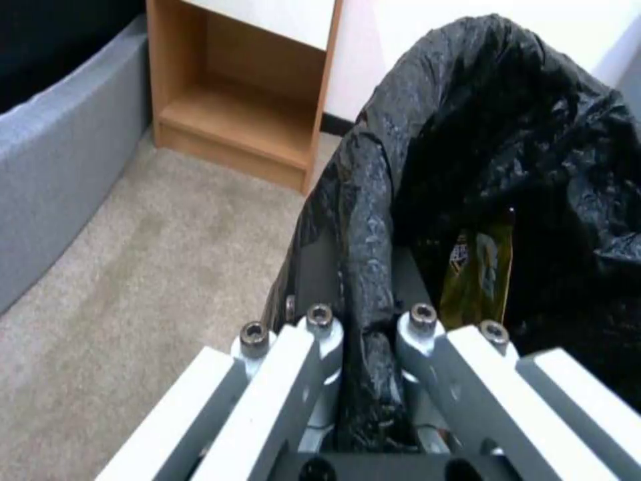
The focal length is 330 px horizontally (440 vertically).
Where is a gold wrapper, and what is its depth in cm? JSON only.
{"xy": [477, 267], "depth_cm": 21.1}
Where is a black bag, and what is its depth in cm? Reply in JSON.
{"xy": [508, 121], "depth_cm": 17.3}
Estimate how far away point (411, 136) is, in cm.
12.6
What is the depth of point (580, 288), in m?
0.18
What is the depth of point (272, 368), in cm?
7.6
